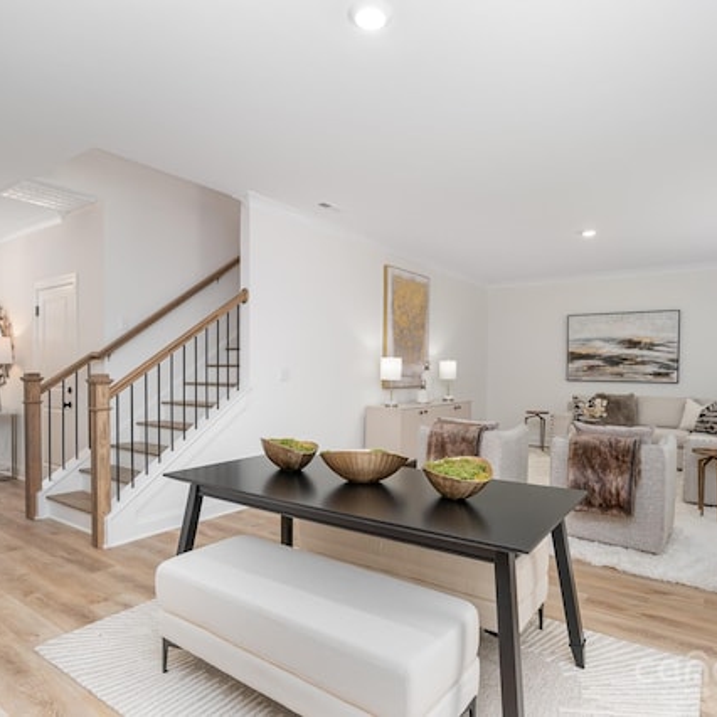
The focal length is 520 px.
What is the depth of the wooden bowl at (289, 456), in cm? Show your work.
Opposite edges: (262, 449), (318, 449)
True size ≈ 25.0 cm
Size in pixels = 318 - 262 = 56 px
Distance = focal length · true size / size in pixels = 520 · 25.0 / 56 = 232.1 cm
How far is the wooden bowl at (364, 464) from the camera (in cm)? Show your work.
Opposite edges: (324, 462), (408, 460)
True size ≈ 34.6 cm
Size in pixels = √((408 - 324)² + (462 - 460)²) = 84 px
Distance = focal length · true size / size in pixels = 520 · 34.6 / 84 = 214.2 cm
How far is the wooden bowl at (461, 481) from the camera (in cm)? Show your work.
Opposite edges: (427, 479), (493, 472)
True size ≈ 24.2 cm
Size in pixels = √((493 - 427)² + (479 - 472)²) = 66 px
Distance = focal length · true size / size in pixels = 520 · 24.2 / 66 = 190.7 cm
